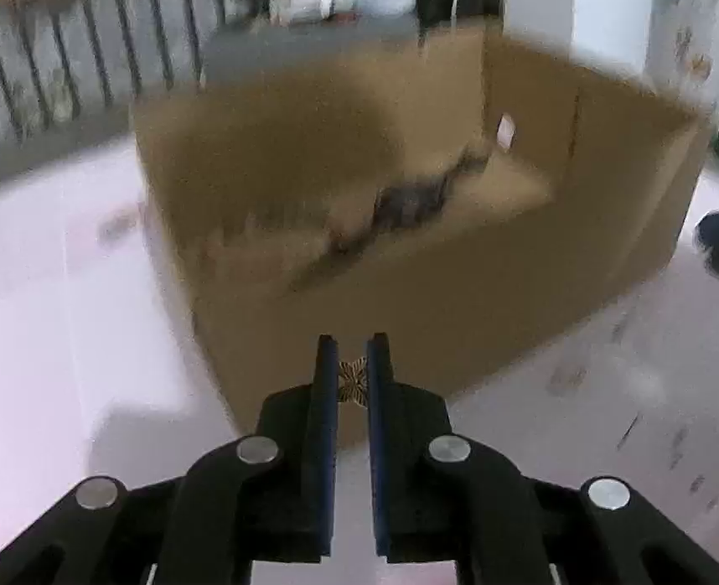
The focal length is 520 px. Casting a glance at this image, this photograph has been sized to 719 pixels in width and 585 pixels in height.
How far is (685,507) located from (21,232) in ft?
1.777

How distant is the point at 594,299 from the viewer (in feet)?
0.897

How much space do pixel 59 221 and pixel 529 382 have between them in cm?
41.1

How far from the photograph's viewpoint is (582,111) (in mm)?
343

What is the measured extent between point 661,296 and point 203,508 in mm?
318

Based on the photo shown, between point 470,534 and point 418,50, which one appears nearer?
point 470,534

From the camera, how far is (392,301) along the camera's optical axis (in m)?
0.183

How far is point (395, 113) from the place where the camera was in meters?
0.383

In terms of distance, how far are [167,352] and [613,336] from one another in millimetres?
267

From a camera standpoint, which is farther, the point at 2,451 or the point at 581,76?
the point at 581,76

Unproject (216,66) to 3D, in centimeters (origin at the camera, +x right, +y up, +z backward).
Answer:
(-36.3, 56.3, -117.3)

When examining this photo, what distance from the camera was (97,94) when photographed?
1935mm

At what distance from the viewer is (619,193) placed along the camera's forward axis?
0.218 metres

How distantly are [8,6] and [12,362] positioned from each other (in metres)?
2.080

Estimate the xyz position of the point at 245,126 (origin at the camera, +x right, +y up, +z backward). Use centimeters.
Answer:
(-7.9, 11.4, -33.8)

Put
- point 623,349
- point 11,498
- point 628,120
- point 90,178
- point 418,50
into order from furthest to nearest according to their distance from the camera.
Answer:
point 90,178 → point 418,50 → point 628,120 → point 623,349 → point 11,498

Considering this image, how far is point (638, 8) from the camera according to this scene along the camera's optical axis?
129.3 cm

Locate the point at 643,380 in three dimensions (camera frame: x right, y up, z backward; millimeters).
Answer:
(157, -54, -253)

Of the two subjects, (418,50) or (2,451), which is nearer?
(2,451)

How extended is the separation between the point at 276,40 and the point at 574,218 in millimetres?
1122

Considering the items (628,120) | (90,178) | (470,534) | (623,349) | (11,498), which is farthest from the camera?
(90,178)

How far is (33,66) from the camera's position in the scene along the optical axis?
170.5 centimetres

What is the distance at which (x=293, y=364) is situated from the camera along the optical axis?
0.613ft
